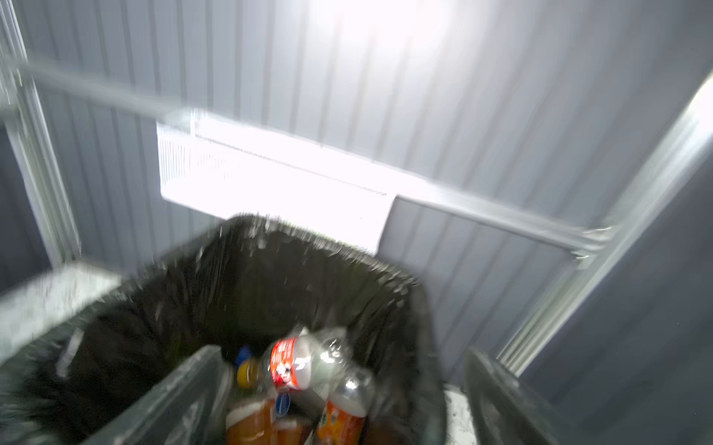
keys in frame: No.
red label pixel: <299, 363>
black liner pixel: <270, 288>
